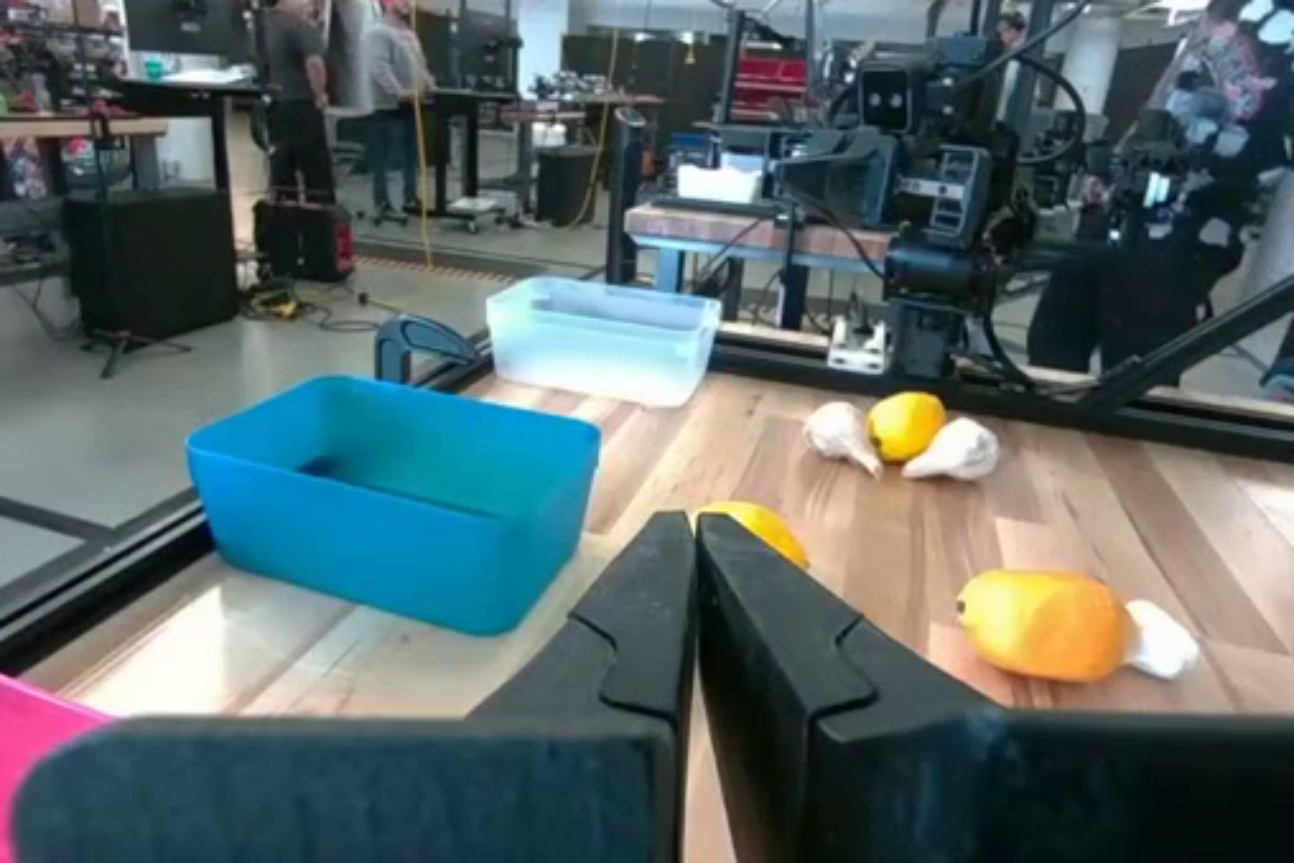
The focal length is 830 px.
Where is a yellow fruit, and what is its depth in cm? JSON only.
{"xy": [910, 416], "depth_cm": 58.6}
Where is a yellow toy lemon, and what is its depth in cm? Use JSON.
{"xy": [1045, 622], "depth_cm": 35.8}
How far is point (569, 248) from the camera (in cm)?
517.0
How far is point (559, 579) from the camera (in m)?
0.434
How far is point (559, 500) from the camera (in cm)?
40.3
